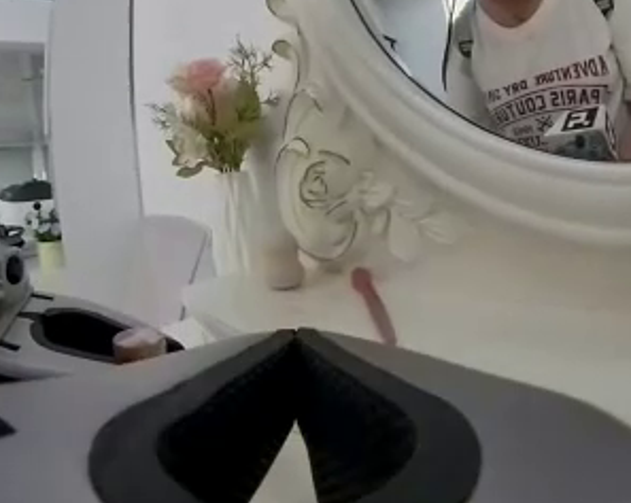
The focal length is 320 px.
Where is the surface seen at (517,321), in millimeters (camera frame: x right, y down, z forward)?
(147, 57, 222)

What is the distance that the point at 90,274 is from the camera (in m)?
0.852

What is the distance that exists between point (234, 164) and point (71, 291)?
78.7 centimetres

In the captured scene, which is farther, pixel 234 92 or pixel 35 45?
pixel 35 45

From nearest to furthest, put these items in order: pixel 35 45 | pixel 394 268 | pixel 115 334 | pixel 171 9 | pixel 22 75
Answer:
pixel 115 334 < pixel 394 268 < pixel 171 9 < pixel 35 45 < pixel 22 75

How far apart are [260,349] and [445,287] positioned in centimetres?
19.9

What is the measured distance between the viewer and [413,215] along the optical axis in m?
0.263

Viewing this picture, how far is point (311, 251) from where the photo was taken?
0.343 metres

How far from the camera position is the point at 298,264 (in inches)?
12.48

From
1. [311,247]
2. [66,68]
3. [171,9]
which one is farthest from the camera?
[66,68]

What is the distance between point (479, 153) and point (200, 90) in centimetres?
28.6

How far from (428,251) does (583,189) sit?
0.126 m

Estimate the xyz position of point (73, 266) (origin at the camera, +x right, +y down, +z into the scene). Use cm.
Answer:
(-70.1, 7.5, 81.3)

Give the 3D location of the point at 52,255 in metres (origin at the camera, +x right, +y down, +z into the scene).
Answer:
(-0.812, 0.053, 0.836)

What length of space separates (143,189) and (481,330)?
959 millimetres

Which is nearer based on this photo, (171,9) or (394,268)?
(394,268)

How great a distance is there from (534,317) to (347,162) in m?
0.198

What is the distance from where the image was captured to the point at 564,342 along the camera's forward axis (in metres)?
0.196

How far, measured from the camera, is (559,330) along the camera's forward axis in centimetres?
20.1

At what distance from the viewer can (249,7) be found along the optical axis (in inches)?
13.83

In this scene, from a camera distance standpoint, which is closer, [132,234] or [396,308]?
[396,308]

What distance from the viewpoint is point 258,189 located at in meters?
0.397

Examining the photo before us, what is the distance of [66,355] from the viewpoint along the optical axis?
14.3 centimetres
